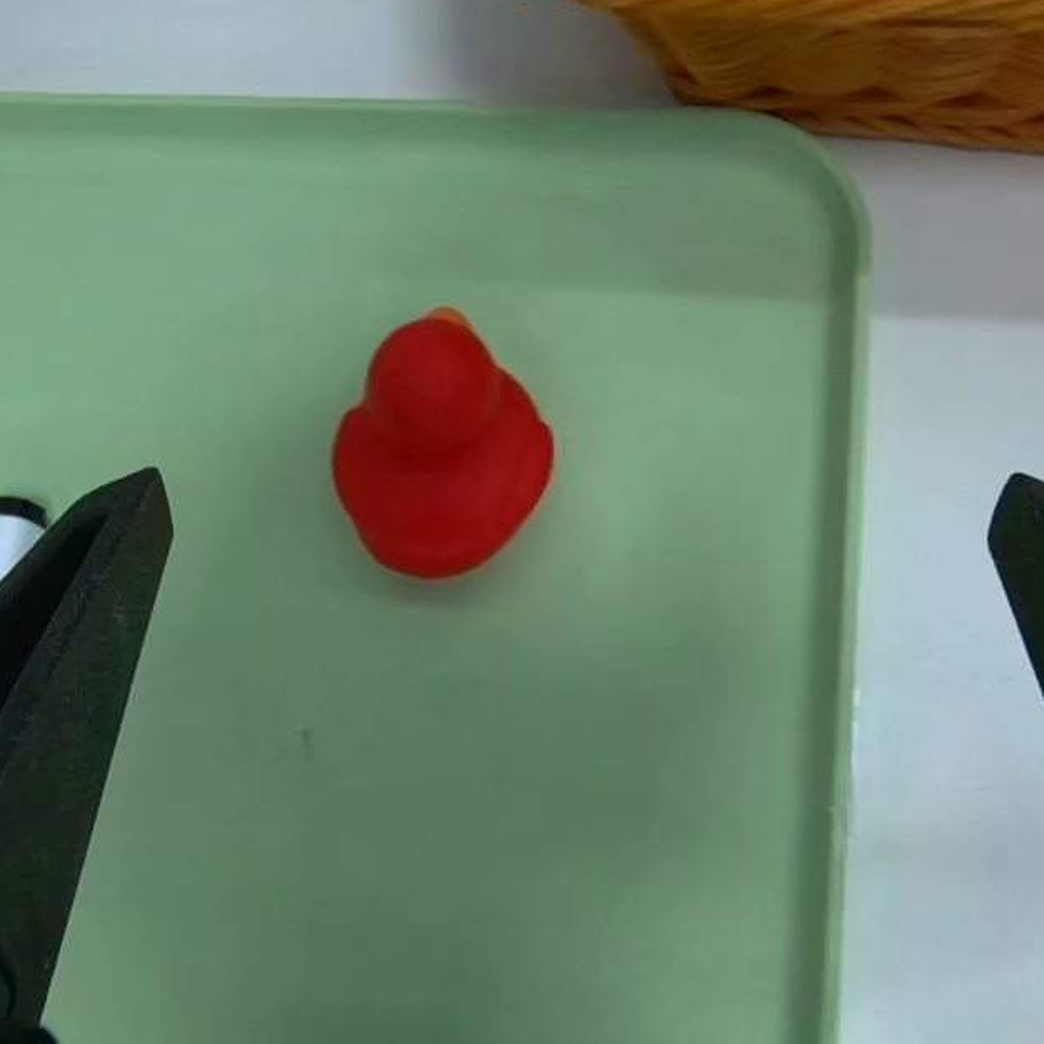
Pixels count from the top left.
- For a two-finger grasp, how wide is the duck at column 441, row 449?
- 0.044 m
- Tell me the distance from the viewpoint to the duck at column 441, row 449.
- 0.212 m
